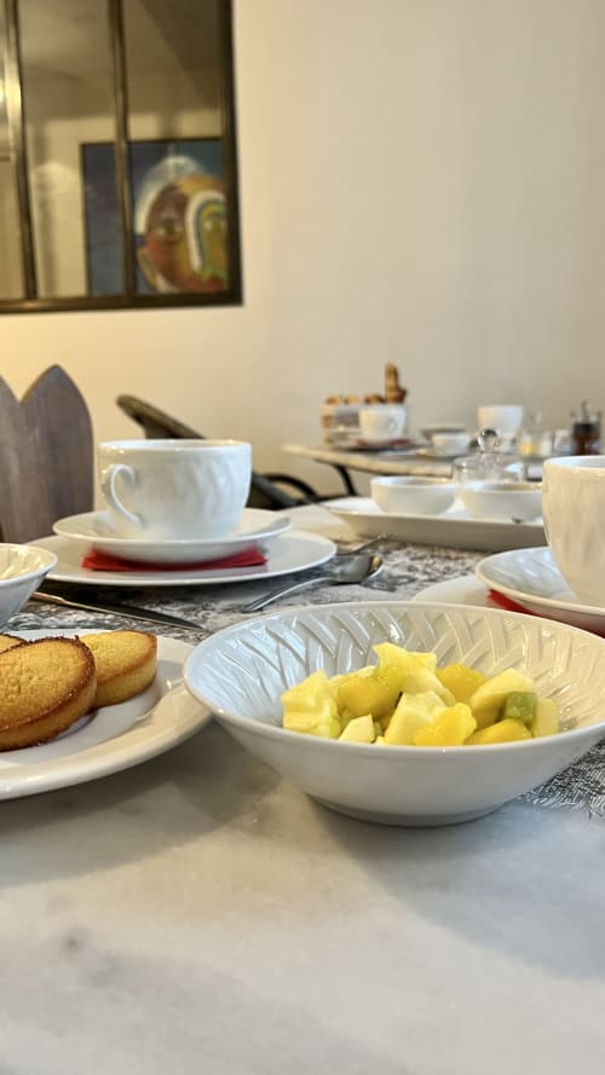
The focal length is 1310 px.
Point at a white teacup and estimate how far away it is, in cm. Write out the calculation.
Pixel: (174, 486)
Edge pixels: (102, 487), (249, 486)
Size in the image = √((249 − 102)² + (487 − 486)²) = 147 px
Real size ≈ 10.9 cm
Distance = focal length × real size ÷ size in the image = 1310 × 10.9 ÷ 147 = 97.1 cm
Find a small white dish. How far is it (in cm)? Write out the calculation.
Pixel: (185, 573)
Edge pixels: (50, 571), (333, 554)
Size in the image = √((333 − 50)² + (571 − 554)²) = 284 px
Real size ≈ 20.8 cm
Distance = focal length × real size ÷ size in the image = 1310 × 20.8 ÷ 284 = 95.9 cm
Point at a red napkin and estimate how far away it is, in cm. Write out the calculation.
Pixel: (206, 565)
Edge pixels: (82, 565), (264, 560)
Size in the image = √((264 − 82)² + (565 − 560)²) = 182 px
Real size ≈ 13.4 cm
Distance = focal length × real size ÷ size in the image = 1310 × 13.4 ÷ 182 = 96.5 cm
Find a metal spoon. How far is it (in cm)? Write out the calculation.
Pixel: (329, 576)
Edge pixels: (241, 610), (381, 559)
Size in the image = √((381 − 241)² + (610 − 559)²) = 149 px
Real size ≈ 11.0 cm
Distance = focal length × real size ÷ size in the image = 1310 × 11.0 ÷ 149 = 96.7 cm
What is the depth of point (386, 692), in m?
0.622
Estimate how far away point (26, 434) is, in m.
1.333
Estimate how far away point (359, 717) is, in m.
0.619
